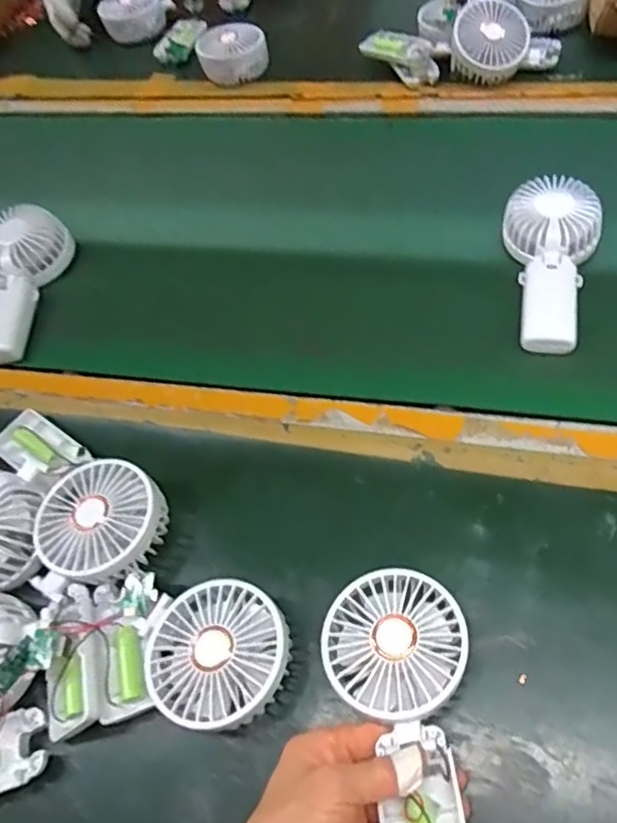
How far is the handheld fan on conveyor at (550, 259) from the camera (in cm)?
55.0
